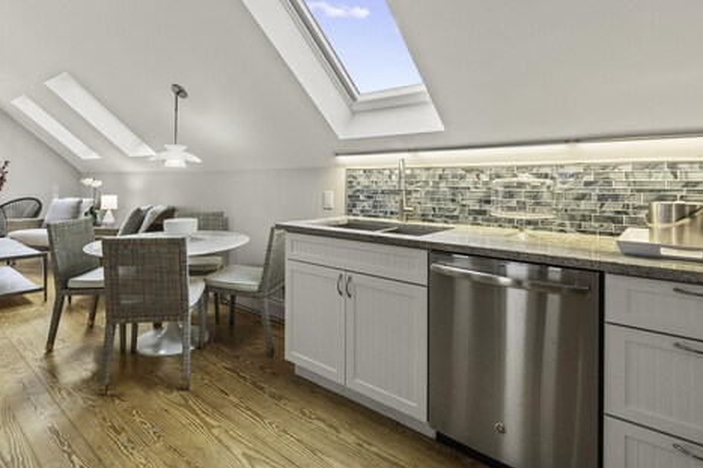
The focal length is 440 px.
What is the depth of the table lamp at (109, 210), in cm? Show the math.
Opposite edges: (108, 194), (108, 226)
Real size: about 38.1 cm
Apparent size = 226 - 194 = 32 px
Distance from the camera = focal length * real size / apparent size = 440 * 38.1 / 32 = 523.9 cm
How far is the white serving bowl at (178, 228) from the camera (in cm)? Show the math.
Opposite edges: (163, 227), (198, 227)
Real size: about 25.4 cm
Apparent size = 198 - 163 = 35 px
Distance from the camera = focal length * real size / apparent size = 440 * 25.4 / 35 = 319.3 cm
